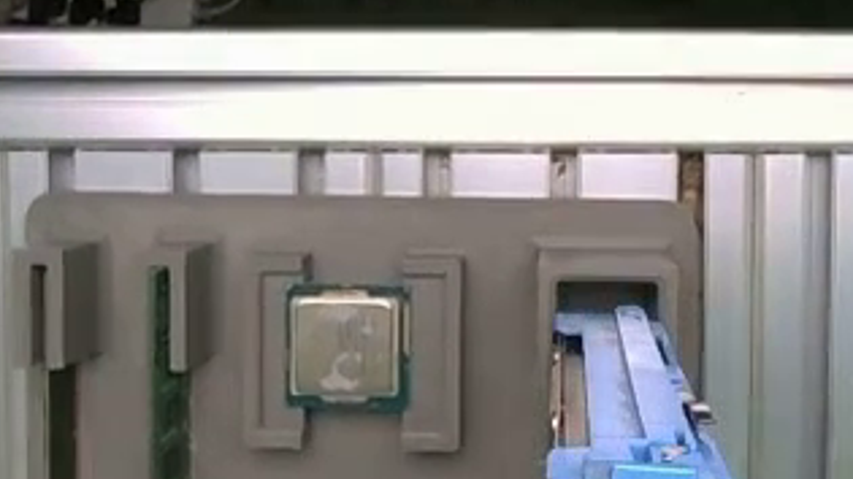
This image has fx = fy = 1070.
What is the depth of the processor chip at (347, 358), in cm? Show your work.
Physical span ~ 3.6 cm
Edges: (347, 288), (347, 407)
Span in pixels = 407 - 288 = 119 px
Distance = focal length * physical span / span in pixels = 1070 * 3.6 / 119 = 32.4 cm
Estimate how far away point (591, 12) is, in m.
1.162
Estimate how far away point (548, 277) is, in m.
0.296
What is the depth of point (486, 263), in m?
0.329
